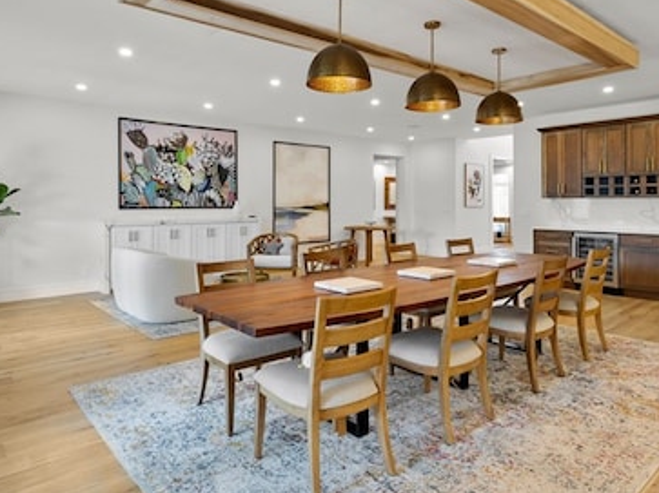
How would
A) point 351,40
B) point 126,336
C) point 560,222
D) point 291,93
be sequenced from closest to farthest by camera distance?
point 351,40 → point 126,336 → point 291,93 → point 560,222

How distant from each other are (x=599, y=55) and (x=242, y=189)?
18.7ft

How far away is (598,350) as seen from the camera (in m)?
4.07

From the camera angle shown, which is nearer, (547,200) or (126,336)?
(126,336)

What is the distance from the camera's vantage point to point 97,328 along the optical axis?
4883 millimetres

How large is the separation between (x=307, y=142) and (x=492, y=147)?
426cm

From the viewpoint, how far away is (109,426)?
114 inches

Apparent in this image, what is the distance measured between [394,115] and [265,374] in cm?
554

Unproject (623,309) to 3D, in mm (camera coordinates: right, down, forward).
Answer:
(3181, 651, 5506)

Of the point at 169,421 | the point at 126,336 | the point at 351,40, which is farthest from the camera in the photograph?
the point at 126,336

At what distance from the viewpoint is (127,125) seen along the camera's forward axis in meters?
6.83

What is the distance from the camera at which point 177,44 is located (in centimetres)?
400

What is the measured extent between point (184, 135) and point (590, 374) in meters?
5.99

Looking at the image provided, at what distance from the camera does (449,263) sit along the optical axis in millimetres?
4053

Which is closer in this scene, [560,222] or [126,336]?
[126,336]

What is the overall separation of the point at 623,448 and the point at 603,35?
2718 mm

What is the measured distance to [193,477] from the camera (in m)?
2.40

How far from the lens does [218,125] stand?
303 inches

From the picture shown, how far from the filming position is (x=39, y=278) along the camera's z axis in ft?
20.9

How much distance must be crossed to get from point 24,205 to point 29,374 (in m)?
3.30

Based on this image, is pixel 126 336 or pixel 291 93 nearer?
pixel 126 336

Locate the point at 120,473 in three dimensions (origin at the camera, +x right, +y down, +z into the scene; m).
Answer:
(-0.95, 1.02, 2.46)

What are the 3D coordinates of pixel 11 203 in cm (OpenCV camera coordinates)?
(-380, -54, 615)
